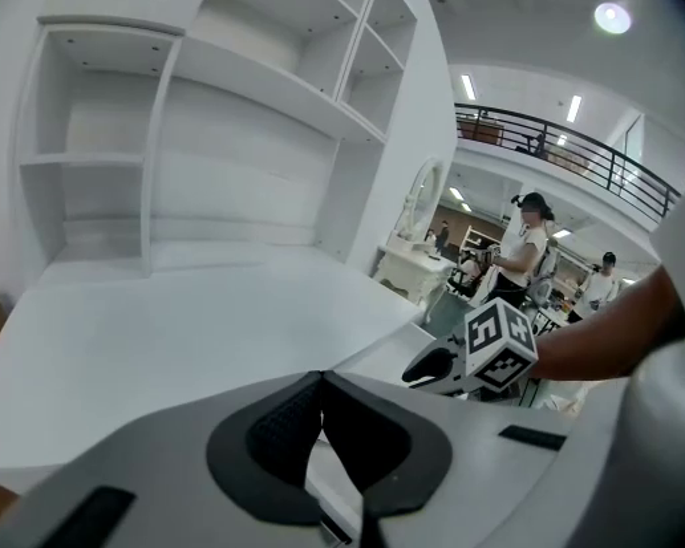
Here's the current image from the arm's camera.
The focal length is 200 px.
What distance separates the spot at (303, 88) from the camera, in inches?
about 15.5 inches
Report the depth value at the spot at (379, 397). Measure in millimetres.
about 74 millimetres
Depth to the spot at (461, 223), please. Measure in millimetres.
about 4791 millimetres
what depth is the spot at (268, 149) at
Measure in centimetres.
about 62.1 centimetres
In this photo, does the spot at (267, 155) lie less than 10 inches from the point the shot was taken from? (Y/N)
N
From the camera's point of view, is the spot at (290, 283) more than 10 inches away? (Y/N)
Y
